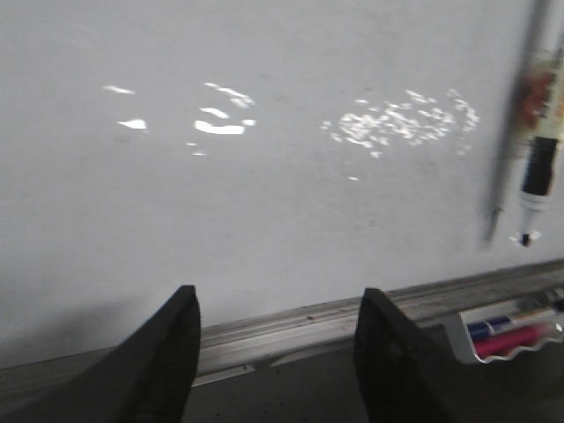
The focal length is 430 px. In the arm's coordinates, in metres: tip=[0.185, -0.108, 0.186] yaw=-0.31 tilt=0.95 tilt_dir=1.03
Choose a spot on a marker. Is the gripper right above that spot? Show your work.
Marker: pixel (539, 175)
Spot straight below the gripper: (211, 371)
Error right in the picture: about 0.146 m
Error up in the picture: about 0.094 m
Picture right, in the arm's axes = (cos(yaw), sin(yaw)) = (cos(-0.31), sin(-0.31)) = (0.952, -0.305)
Picture up, in the arm's axes = (-sin(yaw), cos(yaw)) = (0.305, 0.952)
Move = error right * picture right + error up * picture up = 0.146 * (0.952, -0.305) + 0.094 * (0.305, 0.952) = (0.168, 0.045) m
Goal = tip + move = (0.185, -0.108) + (0.168, 0.045) = (0.353, -0.063) m
Distance to move = sqrt(0.168^2 + 0.045^2) = 0.174 m
Lined up (within 0.02 m)? 0.174 >= 0.02, so no
